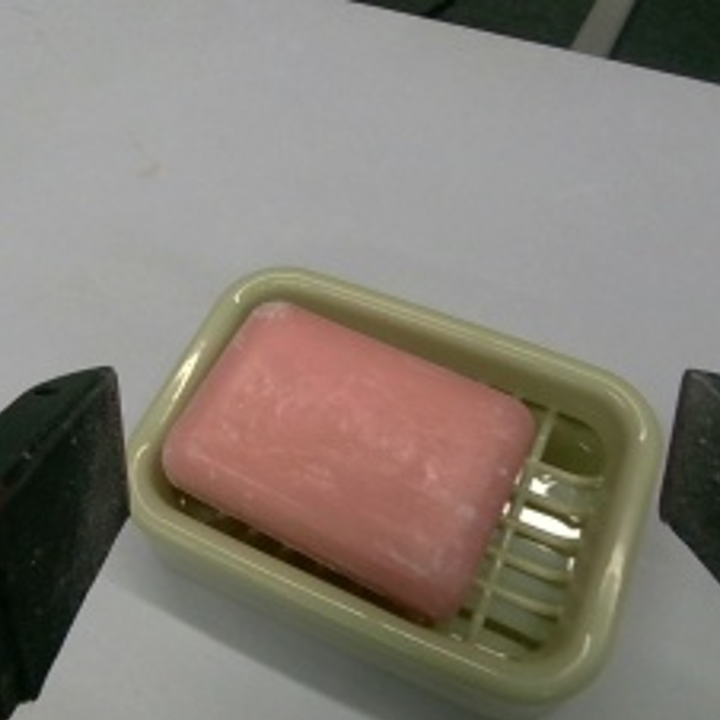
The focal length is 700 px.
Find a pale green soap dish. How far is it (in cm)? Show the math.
Pixel: (517, 651)
Endpoints: (169, 382), (626, 578)
Span in pixels = sqrt((626 - 169)^2 + (578 - 382)^2) = 497 px
Actual span ≈ 12.0 cm
Depth = focal length * actual span / span in pixels = 700 * 12.0 / 497 = 16.9 cm
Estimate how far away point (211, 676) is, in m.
0.177
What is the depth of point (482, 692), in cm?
14.6
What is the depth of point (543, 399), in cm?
18.3
